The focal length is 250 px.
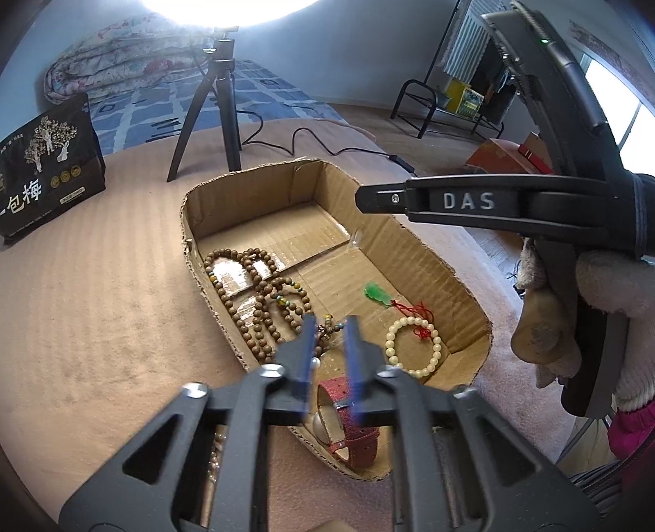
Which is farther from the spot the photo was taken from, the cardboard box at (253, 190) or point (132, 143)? point (132, 143)
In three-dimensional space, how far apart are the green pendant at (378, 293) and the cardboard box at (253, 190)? 6.5 inches
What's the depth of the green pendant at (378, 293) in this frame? 9.6 inches
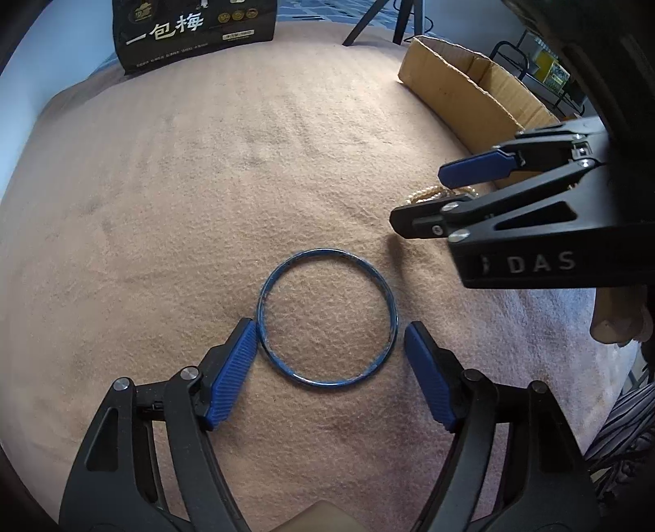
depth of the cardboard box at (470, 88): 5.9 inches
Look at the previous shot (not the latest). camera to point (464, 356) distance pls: 7.6 inches
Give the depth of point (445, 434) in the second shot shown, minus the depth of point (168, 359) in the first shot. -2.4 inches
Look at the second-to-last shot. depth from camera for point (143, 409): 5.1 inches
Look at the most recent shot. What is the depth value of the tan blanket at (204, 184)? 5.7 inches
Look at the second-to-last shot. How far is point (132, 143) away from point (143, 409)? 18.8 inches
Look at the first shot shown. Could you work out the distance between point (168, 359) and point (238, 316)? 2.9 inches
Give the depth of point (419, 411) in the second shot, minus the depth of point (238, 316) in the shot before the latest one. -3.4 inches
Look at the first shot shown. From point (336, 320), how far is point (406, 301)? 3.1 inches
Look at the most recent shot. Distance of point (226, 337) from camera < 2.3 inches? no
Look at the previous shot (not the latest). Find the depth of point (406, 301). 9.7 inches
